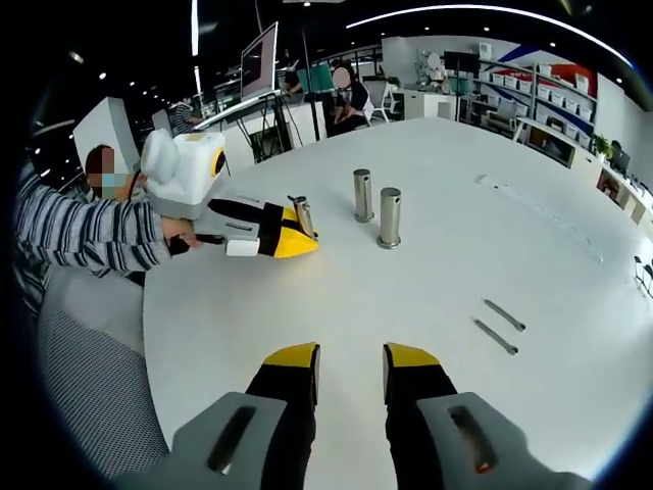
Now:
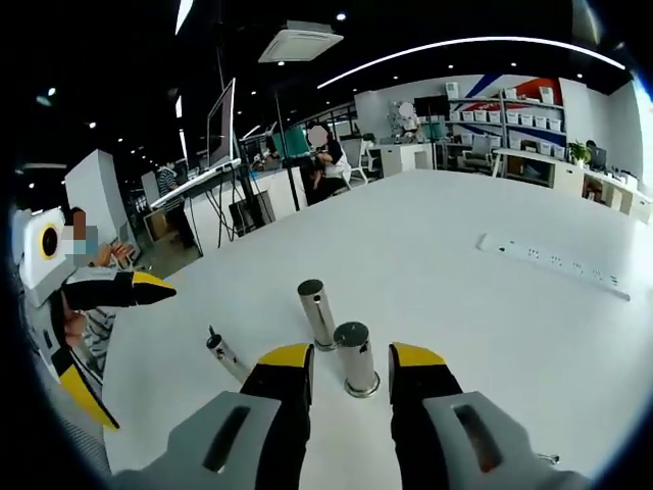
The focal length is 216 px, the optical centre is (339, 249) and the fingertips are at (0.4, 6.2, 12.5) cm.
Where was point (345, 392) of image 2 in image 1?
[376, 245]
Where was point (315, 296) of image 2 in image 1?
[365, 177]
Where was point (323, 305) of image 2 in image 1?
[368, 186]
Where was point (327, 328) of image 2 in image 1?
[367, 204]
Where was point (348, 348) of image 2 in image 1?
[388, 200]
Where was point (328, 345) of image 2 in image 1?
[366, 219]
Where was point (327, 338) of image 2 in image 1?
[366, 213]
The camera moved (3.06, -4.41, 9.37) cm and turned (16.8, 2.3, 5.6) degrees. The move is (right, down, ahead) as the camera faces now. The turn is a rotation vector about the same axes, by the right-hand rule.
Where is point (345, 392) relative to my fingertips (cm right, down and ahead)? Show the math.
In image 1: (376, 245)
Lens distortion: too large to triangulate
Depth by eye ≈ 13.3 cm
Right of the camera ≈ 0.4 cm
Down from the camera ≈ 10.4 cm
Offset = (right, down, depth) - fingertips = (0.4, 10.4, 13.3) - (0.4, 6.2, 12.5) = (0.0, 4.2, 0.8) cm
Would the fingertips close on that exact spot? no
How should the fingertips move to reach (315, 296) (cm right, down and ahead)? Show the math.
In image 1: (365, 177)
Lens distortion: too large to triangulate
Depth by eye ≈ 14.7 cm
Right of the camera = (x - centre x) × depth / focal length = (315 - 339) × 14.7 / 216 = -1.6 cm
Down from the camera = (y - centre y) × depth / focal length = (296 - 249) × 14.7 / 216 = 3.2 cm
Offset = (right, down, depth) - fingertips = (-1.6, 3.2, 14.7) - (0.4, 6.2, 12.5) = (-2.0, -3.0, 2.2) cm
Would the fingertips close on that exact spot? no
